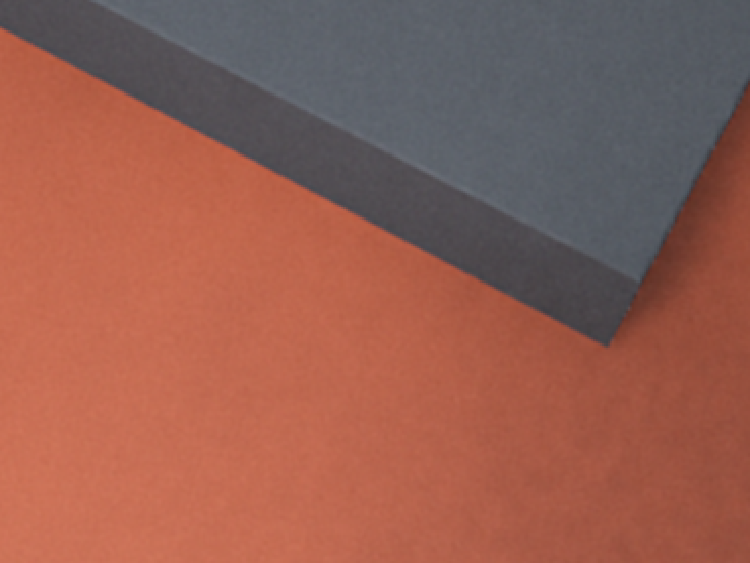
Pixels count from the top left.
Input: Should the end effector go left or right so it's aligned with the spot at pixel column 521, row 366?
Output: right
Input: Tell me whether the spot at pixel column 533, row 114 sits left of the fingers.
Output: No.
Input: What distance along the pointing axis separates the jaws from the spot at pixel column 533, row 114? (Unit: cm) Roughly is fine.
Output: 13
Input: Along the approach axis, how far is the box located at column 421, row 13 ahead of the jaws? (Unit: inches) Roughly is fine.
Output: 6
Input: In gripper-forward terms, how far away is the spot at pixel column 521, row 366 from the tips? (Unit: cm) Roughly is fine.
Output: 13
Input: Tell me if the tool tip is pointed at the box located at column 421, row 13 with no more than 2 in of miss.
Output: Yes.
